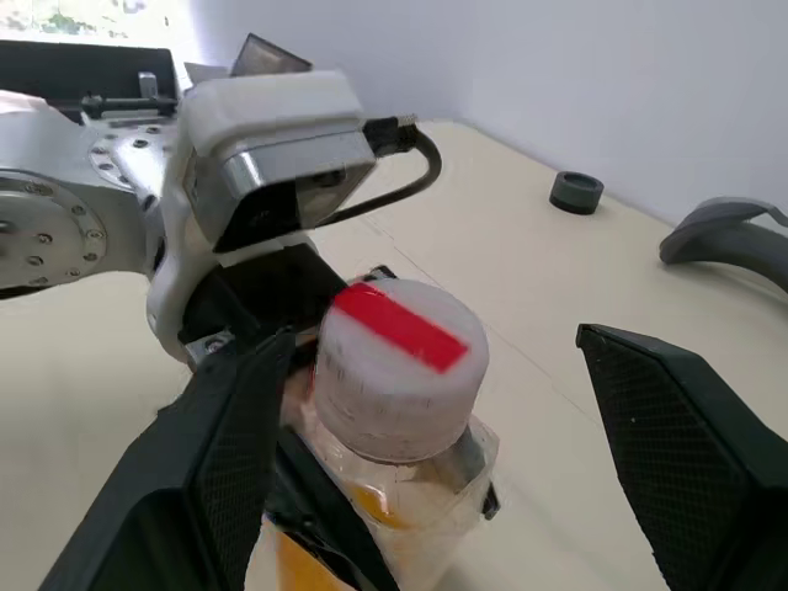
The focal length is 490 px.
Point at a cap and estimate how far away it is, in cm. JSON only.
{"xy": [403, 353], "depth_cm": 9.9}
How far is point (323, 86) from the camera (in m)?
0.115
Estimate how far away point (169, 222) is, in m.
0.138
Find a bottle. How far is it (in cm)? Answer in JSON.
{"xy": [389, 424], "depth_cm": 9.9}
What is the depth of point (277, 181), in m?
0.106
